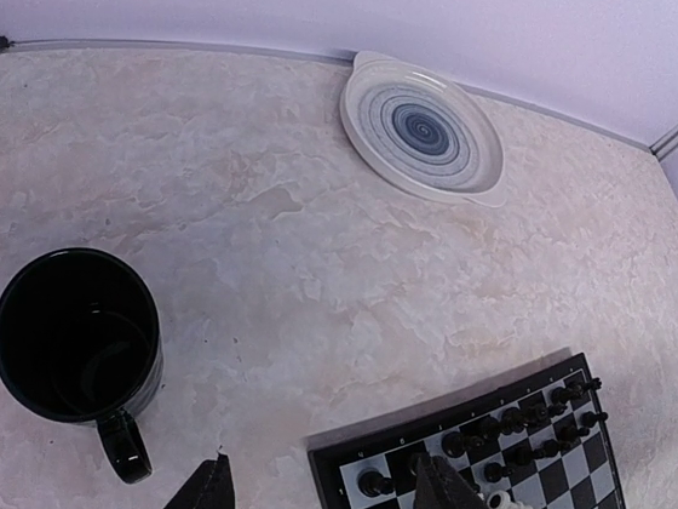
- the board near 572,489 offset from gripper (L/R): Right: 21.6 centimeters.
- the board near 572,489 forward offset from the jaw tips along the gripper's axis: 11.2 centimeters.
